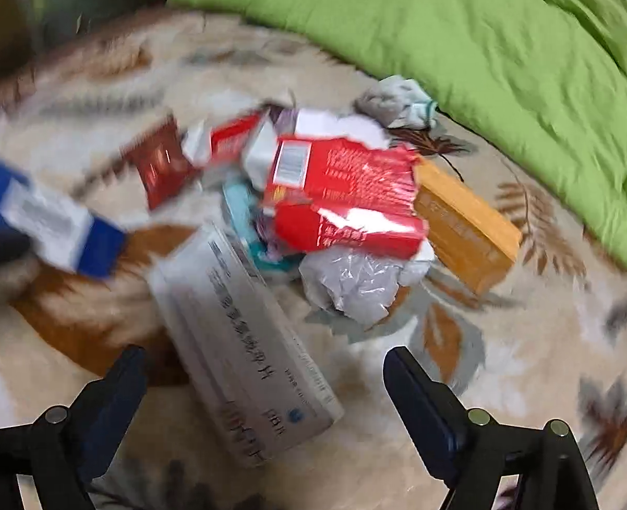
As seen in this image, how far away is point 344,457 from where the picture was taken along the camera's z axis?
0.14 metres

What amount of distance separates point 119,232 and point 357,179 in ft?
0.47

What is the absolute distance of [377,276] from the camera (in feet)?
0.51

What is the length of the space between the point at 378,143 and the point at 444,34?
0.34m

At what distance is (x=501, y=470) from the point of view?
0.05 m

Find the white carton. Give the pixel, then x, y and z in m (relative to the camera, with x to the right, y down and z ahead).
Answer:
(244, 343), at (-0.029, 0.038, 0.129)

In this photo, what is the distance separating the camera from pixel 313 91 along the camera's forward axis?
0.34 meters

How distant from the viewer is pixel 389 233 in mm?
143

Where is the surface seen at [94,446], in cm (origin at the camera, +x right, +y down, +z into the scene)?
(-5.3, 4.9, 5.6)

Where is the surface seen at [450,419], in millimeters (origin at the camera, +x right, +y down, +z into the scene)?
(39, 44, 73)

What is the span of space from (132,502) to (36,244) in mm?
133

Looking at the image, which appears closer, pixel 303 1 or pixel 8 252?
pixel 8 252

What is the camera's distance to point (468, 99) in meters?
0.34

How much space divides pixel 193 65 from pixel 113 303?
32.7cm

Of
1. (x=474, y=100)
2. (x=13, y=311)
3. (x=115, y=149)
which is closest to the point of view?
(x=13, y=311)

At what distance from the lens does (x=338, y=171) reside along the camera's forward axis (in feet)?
0.58

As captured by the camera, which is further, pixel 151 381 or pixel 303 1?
pixel 303 1

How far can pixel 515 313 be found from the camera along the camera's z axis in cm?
20.3
